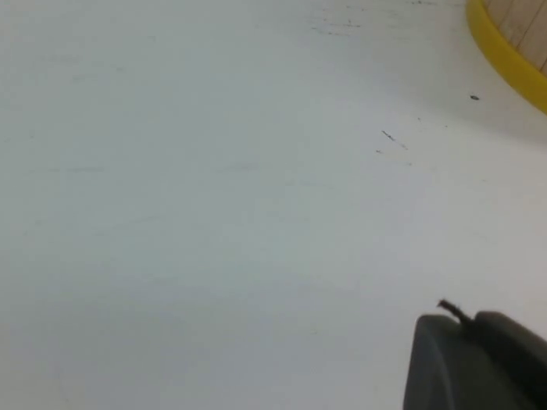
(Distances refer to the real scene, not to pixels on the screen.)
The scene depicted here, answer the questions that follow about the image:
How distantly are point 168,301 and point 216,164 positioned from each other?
7.2cm

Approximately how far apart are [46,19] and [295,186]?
151 mm

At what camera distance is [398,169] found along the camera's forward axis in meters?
0.312

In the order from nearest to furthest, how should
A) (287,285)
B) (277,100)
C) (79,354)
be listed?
(79,354)
(287,285)
(277,100)

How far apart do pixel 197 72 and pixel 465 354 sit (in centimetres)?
24.7

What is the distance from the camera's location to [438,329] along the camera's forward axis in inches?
4.38

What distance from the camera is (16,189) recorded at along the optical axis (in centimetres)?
25.7

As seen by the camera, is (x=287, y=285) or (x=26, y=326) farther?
(x=287, y=285)

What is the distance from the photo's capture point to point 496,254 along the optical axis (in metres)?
0.289

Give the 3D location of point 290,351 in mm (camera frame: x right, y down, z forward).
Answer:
(5, 48, 236)

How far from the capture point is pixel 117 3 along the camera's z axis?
0.355 meters

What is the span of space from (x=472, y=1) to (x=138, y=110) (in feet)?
0.696

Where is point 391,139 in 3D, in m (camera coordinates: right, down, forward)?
(0.053, -0.030, 0.325)

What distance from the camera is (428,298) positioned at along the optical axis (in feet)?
0.872

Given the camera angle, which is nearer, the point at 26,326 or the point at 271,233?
the point at 26,326

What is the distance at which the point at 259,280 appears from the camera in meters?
0.254

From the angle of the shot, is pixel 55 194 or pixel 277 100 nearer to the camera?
pixel 55 194

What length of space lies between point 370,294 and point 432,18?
0.679ft

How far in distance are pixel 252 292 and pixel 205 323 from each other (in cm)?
2.2

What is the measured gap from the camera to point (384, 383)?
23.7cm

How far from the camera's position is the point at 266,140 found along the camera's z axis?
30.6 cm

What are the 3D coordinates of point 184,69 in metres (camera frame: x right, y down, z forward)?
(-0.042, -0.064, 0.328)

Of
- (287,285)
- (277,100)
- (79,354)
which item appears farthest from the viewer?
(277,100)
